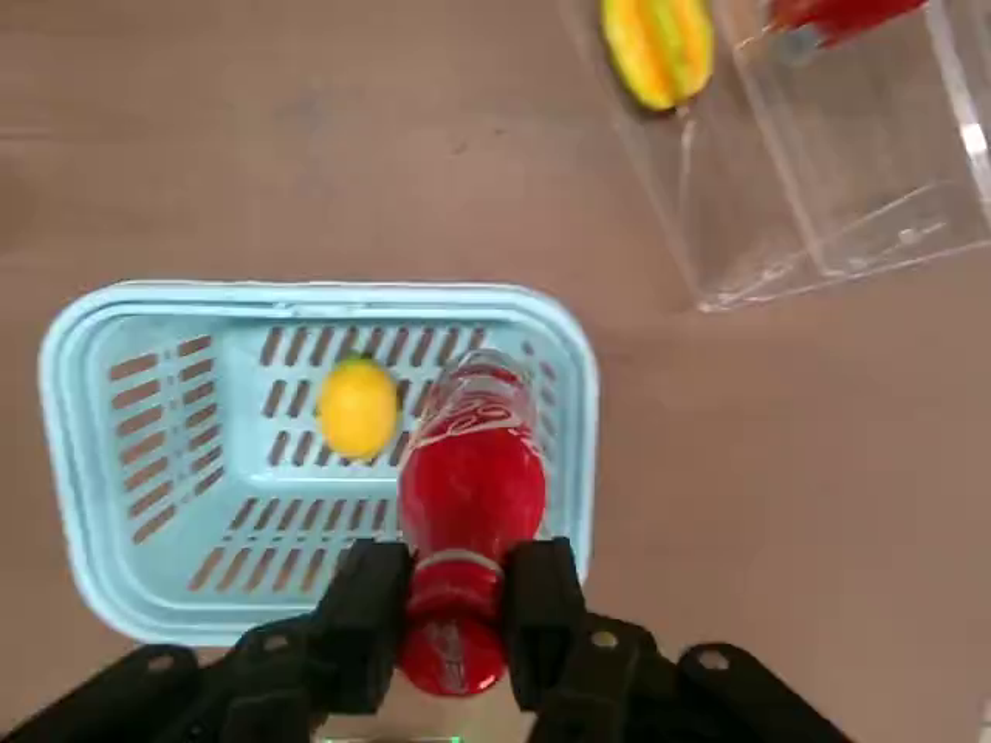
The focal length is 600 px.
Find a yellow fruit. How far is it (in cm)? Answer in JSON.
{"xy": [360, 403], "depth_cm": 47.9}
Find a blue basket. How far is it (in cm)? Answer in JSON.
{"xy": [211, 511], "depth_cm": 48.5}
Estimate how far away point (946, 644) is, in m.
0.623
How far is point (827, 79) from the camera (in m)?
0.486
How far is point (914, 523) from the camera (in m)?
0.588
